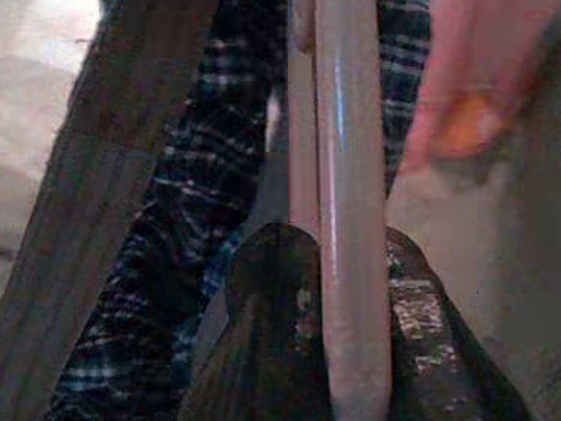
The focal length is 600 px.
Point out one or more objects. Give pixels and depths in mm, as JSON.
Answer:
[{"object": "pale bar", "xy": [346, 164], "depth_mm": 66}]

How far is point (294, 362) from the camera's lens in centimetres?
6.0

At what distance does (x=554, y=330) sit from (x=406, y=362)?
60.4 centimetres

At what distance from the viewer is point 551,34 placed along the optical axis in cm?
88.6

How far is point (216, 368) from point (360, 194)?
0.024 metres

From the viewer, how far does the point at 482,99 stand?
898mm

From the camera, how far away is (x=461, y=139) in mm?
935

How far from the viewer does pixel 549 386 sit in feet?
1.894

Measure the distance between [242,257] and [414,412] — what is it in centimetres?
3.2

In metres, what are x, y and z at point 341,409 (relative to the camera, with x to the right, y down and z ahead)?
(0.006, 0.020, 0.059)

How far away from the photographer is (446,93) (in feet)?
2.760

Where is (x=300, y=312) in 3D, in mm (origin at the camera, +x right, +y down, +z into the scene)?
(2, 11, 66)

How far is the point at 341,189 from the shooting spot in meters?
0.066

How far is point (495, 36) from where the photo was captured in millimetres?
826
